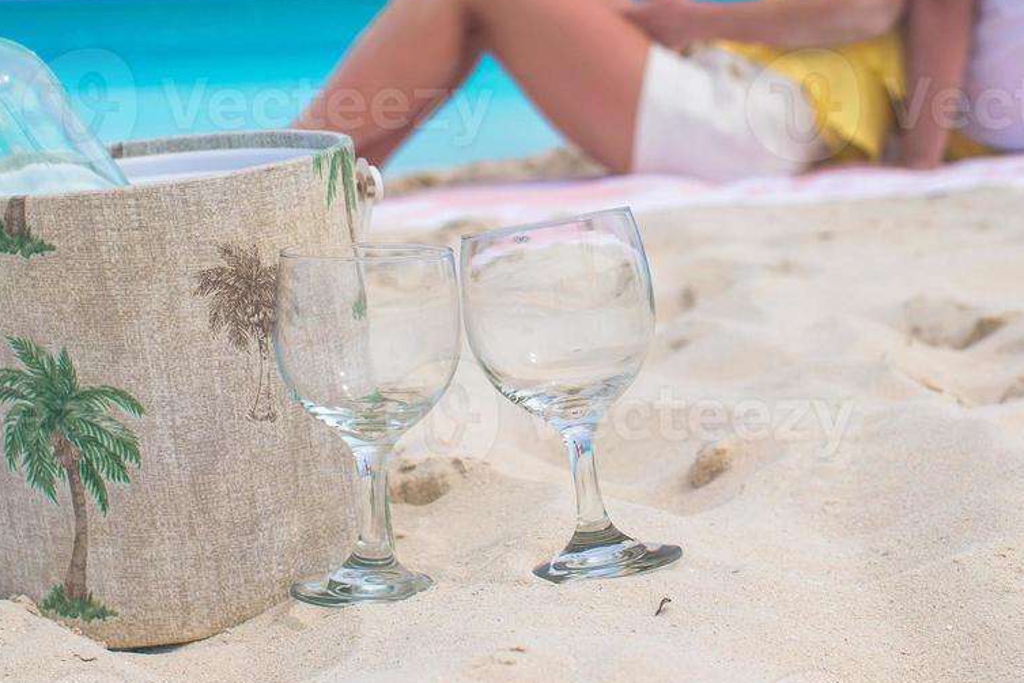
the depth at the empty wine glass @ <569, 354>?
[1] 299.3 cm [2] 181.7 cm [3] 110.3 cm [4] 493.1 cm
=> [3]
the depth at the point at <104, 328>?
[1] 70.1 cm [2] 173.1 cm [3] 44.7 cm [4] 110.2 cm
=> [4]
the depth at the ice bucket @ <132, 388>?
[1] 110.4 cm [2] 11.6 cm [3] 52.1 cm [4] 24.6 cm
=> [1]
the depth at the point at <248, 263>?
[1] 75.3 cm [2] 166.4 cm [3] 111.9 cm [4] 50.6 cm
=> [3]
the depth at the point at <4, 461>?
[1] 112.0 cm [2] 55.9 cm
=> [1]
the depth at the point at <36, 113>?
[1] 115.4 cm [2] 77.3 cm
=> [1]
